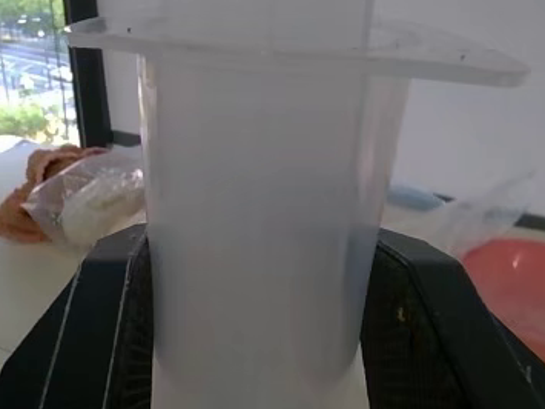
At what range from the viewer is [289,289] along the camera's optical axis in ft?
0.267

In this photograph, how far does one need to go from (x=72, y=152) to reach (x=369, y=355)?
52.8cm

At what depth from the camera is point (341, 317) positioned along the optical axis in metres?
0.085

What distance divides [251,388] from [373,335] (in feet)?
0.061

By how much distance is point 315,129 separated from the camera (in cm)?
7.5

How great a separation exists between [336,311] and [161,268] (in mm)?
25

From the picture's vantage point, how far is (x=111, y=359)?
0.063m

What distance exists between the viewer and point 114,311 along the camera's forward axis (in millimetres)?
69

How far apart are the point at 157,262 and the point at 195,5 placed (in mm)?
36

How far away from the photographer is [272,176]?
0.077 meters

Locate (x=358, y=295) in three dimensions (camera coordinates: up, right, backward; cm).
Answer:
(-1.3, 1.2, -8.6)

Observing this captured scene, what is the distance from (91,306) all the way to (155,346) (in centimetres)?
2.1

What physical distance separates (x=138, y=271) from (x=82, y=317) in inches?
0.52

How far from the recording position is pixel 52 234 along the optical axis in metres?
0.532

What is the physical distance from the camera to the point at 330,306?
8.4cm

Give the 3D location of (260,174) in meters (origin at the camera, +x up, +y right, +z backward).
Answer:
(0.004, -0.002, -0.076)

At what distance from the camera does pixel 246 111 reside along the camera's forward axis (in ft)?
0.242

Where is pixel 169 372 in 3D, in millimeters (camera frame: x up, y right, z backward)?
(-25, -15, -89)
